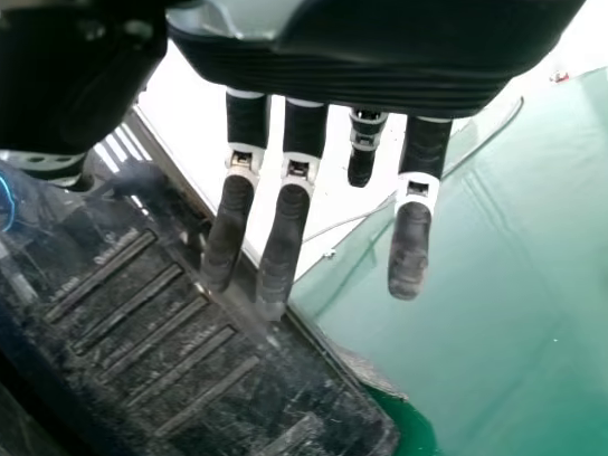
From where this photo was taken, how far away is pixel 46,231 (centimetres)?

15.7 centimetres, roughly.

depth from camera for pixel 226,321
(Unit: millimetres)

Somewhere near 175 millimetres.

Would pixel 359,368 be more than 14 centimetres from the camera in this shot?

Yes

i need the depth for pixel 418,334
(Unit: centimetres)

30.5 centimetres or so.

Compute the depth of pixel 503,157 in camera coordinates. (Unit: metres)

About 0.515 metres.

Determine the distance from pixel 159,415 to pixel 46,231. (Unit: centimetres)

Estimated: 9.4 centimetres.

